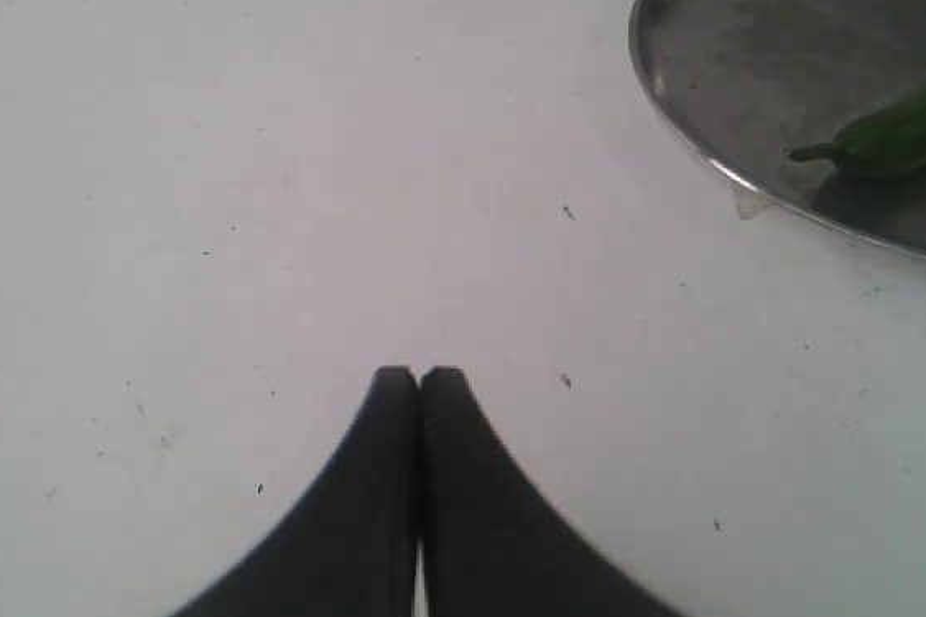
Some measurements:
Q1. What direction, left or right, puts the gripper in line with the plate located at (708, 35)?
A1. right

Q2. Along the approach direction, how far is the plate located at (708, 35) past the fingertips? Round it.
A2. 27 cm

